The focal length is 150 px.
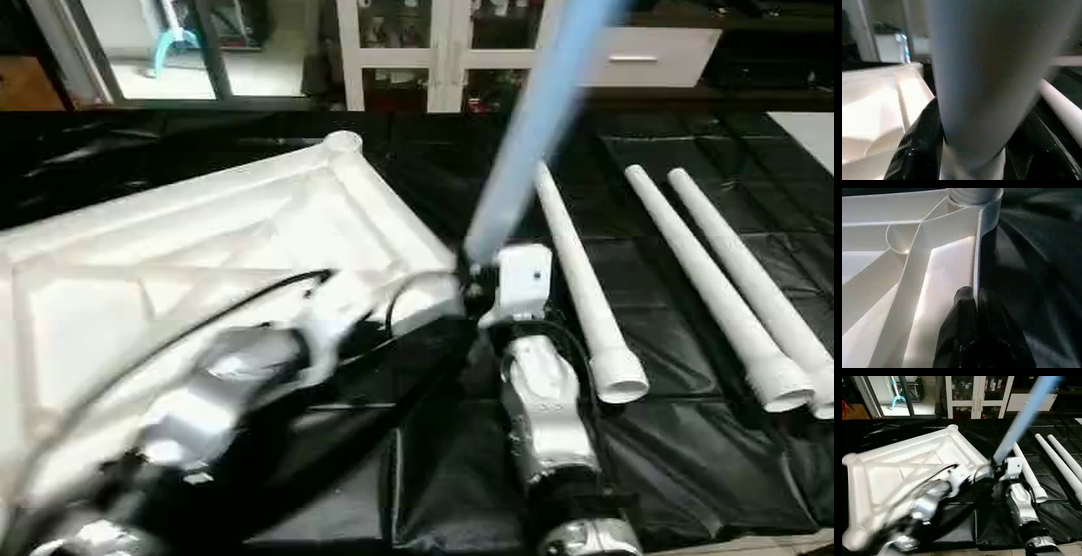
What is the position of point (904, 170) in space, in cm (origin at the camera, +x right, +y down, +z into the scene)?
(-2.0, 2.7, 5.1)

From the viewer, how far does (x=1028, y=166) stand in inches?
2.65

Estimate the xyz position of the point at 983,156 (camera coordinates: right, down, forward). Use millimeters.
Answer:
(11, 34, 79)

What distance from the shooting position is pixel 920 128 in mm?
67

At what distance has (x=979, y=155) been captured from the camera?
78 mm

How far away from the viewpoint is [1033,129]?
0.222 ft

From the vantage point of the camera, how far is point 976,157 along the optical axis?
79 millimetres

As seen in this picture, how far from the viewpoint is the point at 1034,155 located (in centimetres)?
6.3

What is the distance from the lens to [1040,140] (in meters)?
0.062

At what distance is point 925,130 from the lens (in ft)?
0.217

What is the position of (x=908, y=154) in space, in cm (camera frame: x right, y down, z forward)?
(-2.0, 2.3, 5.5)

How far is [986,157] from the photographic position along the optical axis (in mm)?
80
